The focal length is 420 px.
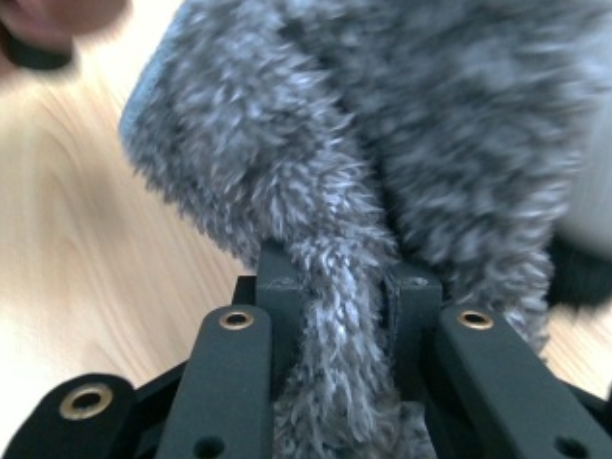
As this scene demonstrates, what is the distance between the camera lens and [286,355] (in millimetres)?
80

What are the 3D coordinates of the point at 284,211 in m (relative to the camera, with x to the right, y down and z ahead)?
(-0.004, -0.004, 0.086)

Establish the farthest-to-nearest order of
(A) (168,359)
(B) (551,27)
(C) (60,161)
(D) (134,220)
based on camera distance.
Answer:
(C) (60,161) > (D) (134,220) > (A) (168,359) > (B) (551,27)

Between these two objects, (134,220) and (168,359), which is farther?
(134,220)

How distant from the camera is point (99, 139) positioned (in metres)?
0.246

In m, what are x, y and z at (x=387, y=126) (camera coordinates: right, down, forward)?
(0.016, -0.021, 0.085)

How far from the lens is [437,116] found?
0.080 m

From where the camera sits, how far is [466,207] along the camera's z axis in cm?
8.0

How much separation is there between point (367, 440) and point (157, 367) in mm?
123

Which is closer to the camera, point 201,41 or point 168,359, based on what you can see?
point 201,41

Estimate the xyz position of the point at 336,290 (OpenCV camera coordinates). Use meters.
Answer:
(0.006, 0.011, 0.080)

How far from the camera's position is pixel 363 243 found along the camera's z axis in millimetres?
83

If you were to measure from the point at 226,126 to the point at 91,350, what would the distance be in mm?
139

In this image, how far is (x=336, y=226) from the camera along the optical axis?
83 millimetres

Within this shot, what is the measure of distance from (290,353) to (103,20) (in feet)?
0.412

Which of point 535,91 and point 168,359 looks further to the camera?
point 168,359

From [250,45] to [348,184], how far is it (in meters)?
0.034

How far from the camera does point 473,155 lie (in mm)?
78

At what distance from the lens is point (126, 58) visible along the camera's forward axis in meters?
0.291

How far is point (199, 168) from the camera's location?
8.8 cm

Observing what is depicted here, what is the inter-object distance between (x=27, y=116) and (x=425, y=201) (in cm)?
26.8

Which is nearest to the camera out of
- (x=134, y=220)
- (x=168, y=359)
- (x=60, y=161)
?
(x=168, y=359)

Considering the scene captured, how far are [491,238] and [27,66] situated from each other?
6.37 inches
